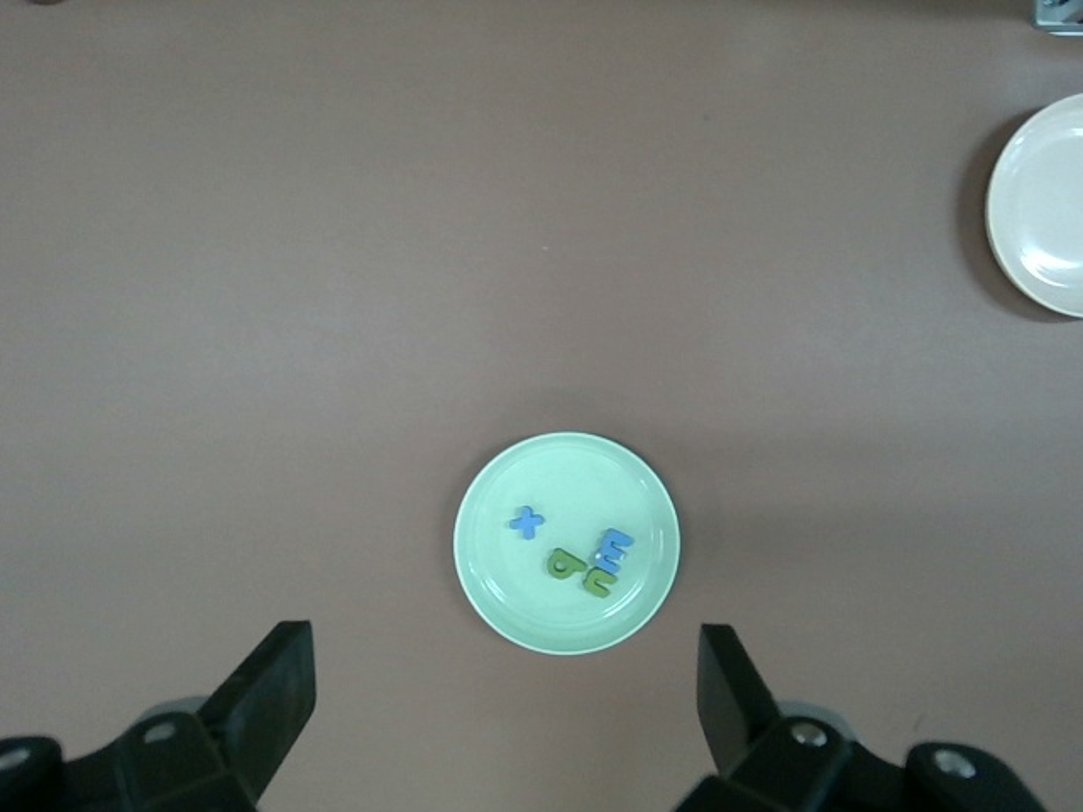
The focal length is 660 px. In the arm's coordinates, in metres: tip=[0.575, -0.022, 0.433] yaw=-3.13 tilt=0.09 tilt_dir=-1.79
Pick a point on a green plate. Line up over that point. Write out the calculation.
Green plate: at (491, 592)
Spot straight below the gripper: (527, 479)
Gap right in the image: about -0.034 m
Gap up in the image: about -0.103 m
Image right, in the arm's axes = (cos(yaw), sin(yaw)) = (cos(-3.13), sin(-3.13)) = (-1.000, -0.012)
Image up, in the arm's axes = (-sin(yaw), cos(yaw)) = (0.012, -1.000)
Move = gap right * image right + gap up * image up = -0.034 * (-1.000, -0.012) + (-0.103) * (0.012, -1.000) = (0.033, 0.103) m
New position = tip + move = (0.575, -0.022) + (0.033, 0.103) = (0.608, 0.081) m
Length of the move = sqrt(0.033^2 + 0.103^2) = 0.108 m
Already lined up (within 0.02 m)? 0.108 >= 0.02, so no
